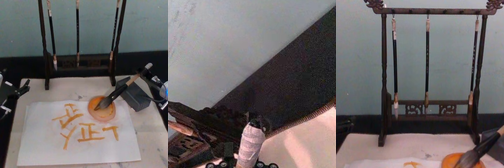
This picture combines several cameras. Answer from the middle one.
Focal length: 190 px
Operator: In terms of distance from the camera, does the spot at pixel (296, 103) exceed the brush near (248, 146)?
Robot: Yes.
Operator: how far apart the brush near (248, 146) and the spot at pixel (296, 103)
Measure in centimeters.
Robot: Roughly 14.9cm.
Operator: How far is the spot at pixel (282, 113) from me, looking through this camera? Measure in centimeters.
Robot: Roughly 27.8cm.
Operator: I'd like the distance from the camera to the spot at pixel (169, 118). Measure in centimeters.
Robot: Roughly 53.2cm.
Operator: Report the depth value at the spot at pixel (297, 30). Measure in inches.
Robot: Roughly 13.0in.
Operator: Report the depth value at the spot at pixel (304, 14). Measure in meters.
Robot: Roughly 0.310m.
